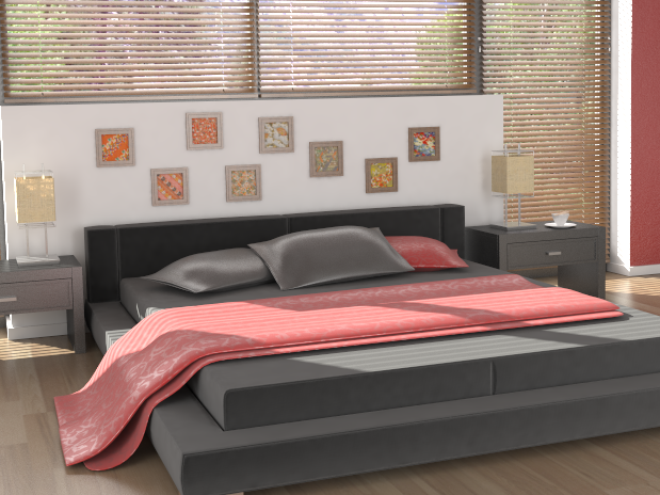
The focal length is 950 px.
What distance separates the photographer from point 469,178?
5690 millimetres

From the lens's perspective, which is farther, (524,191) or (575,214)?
(575,214)

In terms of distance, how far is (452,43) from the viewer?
19.4 feet

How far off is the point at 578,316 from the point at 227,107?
2299mm

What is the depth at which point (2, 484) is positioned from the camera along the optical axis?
2.97 metres

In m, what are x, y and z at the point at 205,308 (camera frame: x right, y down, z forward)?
(-0.51, 0.25, 3.88)

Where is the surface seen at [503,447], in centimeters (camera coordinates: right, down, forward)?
(55, 63, 308)

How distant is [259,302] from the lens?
13.1 ft

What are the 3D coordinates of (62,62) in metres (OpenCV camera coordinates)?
(-1.45, -1.00, 5.01)

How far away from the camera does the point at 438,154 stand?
18.3ft

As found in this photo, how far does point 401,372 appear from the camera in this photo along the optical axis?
3085 millimetres

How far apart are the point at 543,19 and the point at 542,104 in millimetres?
542

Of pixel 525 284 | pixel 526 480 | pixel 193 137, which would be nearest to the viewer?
pixel 526 480

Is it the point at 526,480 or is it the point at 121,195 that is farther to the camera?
the point at 121,195

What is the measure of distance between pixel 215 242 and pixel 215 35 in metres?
1.22

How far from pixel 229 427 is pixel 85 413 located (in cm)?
89

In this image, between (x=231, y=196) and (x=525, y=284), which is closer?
(x=525, y=284)

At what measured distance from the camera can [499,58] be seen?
19.6 ft

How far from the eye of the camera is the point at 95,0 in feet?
16.7

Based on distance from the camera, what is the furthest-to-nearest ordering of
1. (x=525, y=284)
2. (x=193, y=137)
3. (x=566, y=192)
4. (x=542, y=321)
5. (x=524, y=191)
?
1. (x=566, y=192)
2. (x=524, y=191)
3. (x=193, y=137)
4. (x=525, y=284)
5. (x=542, y=321)

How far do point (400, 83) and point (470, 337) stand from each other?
262 cm

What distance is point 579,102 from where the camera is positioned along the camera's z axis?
6295mm

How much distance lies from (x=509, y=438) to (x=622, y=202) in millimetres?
3638
